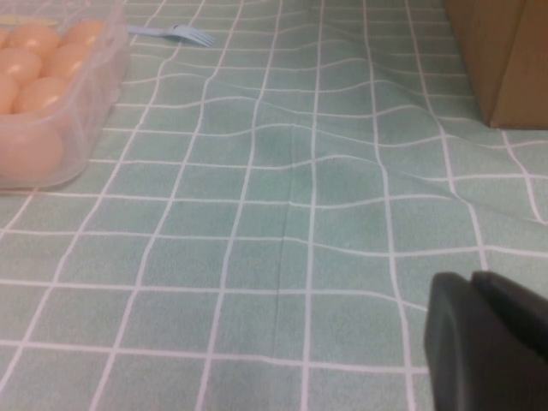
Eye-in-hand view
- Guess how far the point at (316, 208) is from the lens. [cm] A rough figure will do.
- It's roughly 32 centimetres from the lens.
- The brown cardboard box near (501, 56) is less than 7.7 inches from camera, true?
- No
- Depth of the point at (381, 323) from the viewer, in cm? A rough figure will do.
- Around 25 centimetres.
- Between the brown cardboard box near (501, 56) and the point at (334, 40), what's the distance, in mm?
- Around 181 millimetres, point to point.
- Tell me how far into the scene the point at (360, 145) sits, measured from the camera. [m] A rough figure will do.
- 0.37 metres, roughly.
